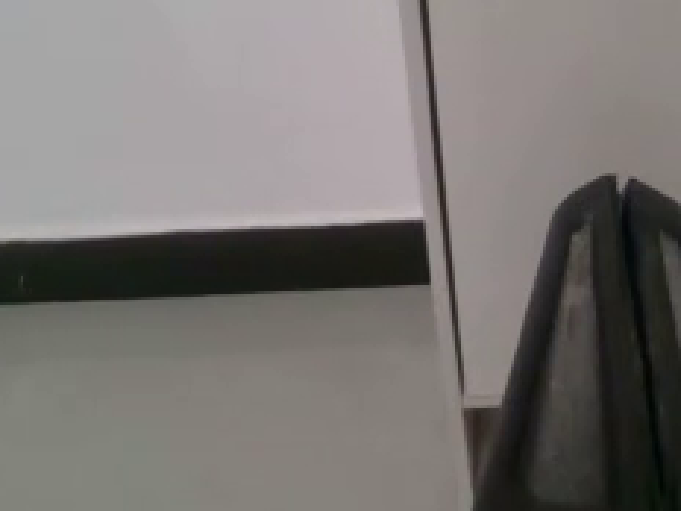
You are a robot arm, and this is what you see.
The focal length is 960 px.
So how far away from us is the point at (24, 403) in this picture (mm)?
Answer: 861
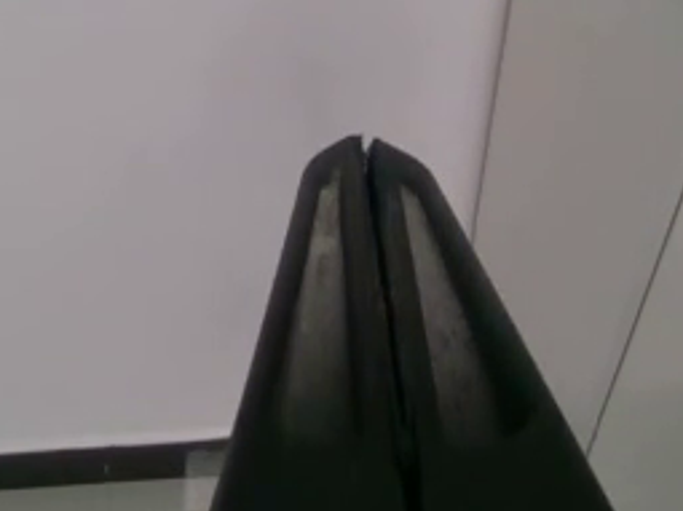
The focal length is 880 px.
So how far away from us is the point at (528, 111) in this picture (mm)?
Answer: 617
